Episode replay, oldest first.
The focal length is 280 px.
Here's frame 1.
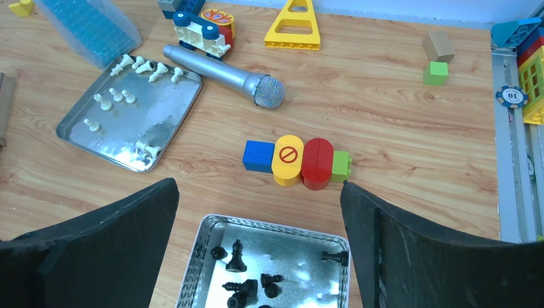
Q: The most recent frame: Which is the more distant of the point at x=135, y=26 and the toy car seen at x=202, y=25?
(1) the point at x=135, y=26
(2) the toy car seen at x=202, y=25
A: 1
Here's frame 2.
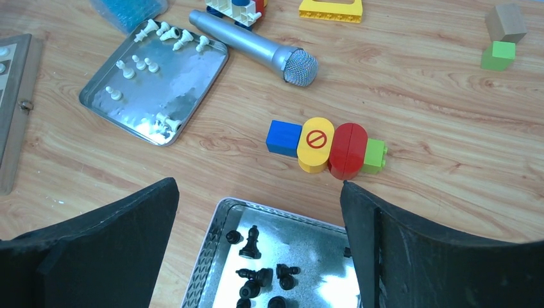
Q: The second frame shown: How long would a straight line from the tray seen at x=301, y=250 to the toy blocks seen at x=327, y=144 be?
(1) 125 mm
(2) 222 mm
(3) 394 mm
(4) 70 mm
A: 1
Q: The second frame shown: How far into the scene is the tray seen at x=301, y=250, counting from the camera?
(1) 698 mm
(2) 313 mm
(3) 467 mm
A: 2
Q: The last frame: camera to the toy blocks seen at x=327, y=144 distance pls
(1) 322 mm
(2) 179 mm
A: 1
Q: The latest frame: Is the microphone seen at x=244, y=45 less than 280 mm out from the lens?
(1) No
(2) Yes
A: 1
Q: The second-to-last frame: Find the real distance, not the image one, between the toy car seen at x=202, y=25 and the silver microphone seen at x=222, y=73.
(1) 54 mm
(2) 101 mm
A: 2
